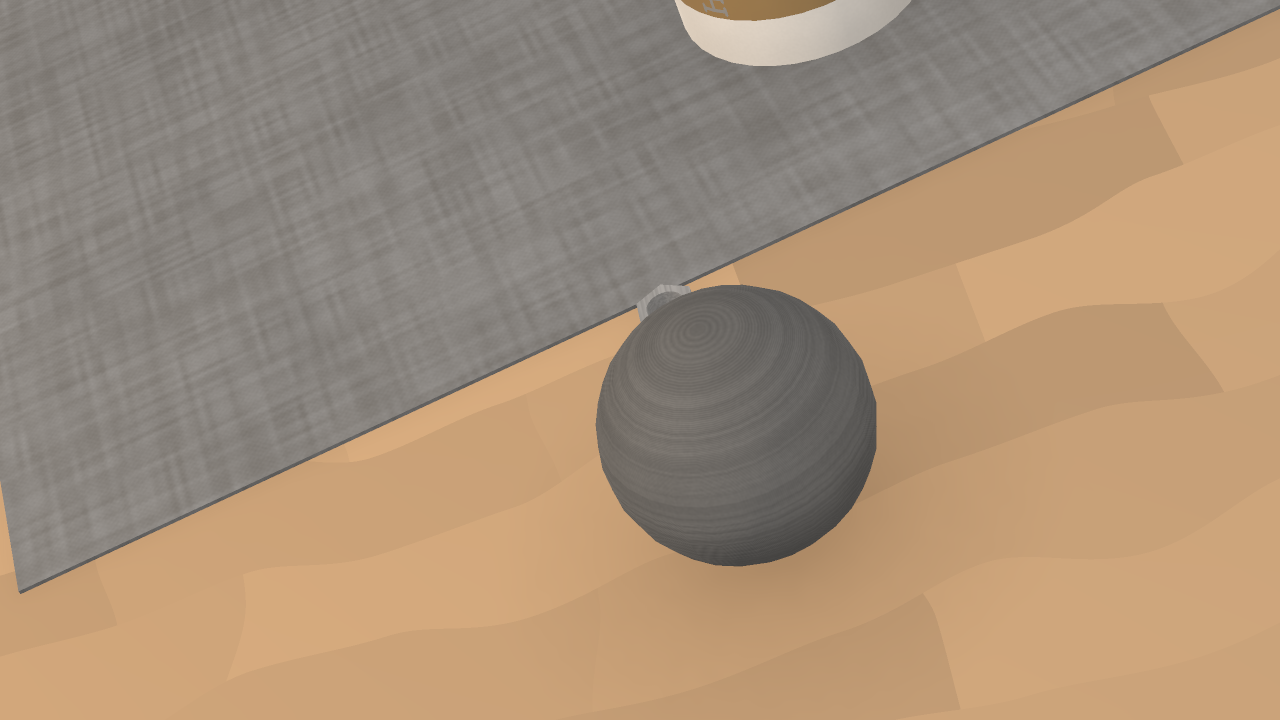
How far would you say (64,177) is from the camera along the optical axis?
665mm

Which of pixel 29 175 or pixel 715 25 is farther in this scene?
pixel 29 175

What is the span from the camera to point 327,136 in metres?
0.64

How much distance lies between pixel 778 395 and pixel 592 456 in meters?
0.08

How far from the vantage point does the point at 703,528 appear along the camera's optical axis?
466mm

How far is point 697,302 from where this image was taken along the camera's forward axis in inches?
18.63

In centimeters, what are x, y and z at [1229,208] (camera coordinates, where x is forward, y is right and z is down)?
(52.5, 12.9, -3.3)

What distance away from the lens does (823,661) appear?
1.555 ft

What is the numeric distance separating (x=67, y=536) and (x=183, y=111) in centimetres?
15.3

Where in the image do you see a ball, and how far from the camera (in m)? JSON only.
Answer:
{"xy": [736, 425], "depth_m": 0.456}

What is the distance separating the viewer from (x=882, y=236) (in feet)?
1.81

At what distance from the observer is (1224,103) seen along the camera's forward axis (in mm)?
548

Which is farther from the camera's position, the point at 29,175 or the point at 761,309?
the point at 29,175

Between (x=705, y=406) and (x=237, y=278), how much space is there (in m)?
0.19

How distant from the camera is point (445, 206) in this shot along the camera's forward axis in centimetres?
60.6

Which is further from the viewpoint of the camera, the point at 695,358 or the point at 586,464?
the point at 586,464

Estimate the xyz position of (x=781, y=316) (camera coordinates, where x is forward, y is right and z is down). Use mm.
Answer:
(469, 28, -8)

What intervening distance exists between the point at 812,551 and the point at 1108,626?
0.07 meters
